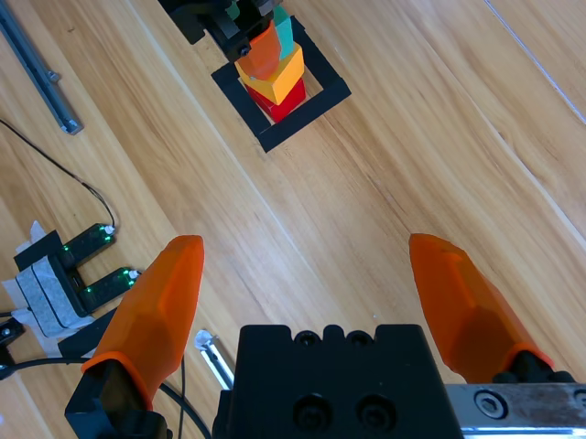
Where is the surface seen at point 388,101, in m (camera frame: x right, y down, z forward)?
(0.093, -0.122, 0.346)

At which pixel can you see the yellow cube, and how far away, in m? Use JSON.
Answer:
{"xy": [274, 81], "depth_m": 0.275}

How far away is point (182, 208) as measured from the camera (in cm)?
36.1

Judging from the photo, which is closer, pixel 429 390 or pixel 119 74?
pixel 429 390

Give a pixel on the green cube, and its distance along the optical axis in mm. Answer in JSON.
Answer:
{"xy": [286, 32], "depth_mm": 249}

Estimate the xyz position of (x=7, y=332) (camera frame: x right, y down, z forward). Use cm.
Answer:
(-29.4, 10.9, 36.6)

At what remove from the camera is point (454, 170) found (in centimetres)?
33.6

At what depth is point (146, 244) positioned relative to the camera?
0.363m

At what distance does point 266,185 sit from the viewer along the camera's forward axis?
354 millimetres

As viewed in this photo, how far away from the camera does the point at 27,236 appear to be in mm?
377

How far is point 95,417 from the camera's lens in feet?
0.242

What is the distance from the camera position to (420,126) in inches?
13.43

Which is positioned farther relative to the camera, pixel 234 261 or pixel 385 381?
pixel 234 261

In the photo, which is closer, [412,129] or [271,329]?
[271,329]

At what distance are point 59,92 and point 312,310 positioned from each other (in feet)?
1.154

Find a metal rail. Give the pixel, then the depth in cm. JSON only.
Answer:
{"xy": [36, 68], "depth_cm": 37.0}

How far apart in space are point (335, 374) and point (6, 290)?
1.429 ft

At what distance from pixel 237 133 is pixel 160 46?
0.419 feet

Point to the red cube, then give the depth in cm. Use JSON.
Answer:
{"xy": [291, 101], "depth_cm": 33.5}

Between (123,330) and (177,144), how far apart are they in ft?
1.003

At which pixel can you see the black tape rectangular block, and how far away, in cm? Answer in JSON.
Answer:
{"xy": [302, 115], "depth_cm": 35.4}

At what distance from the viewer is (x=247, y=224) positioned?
0.354 m
